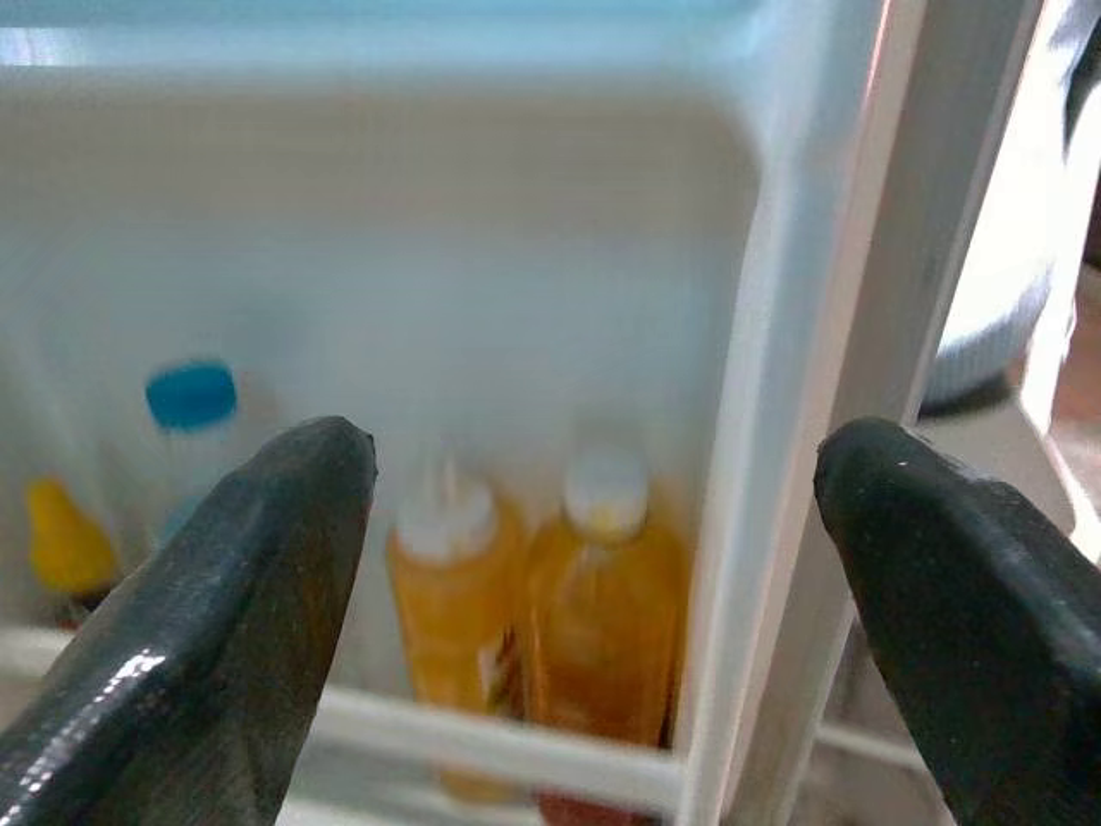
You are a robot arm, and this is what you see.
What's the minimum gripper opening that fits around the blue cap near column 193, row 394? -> 30 millimetres.
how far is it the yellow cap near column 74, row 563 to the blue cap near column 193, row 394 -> 129 millimetres.
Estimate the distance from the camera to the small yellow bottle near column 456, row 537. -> 257 millimetres.
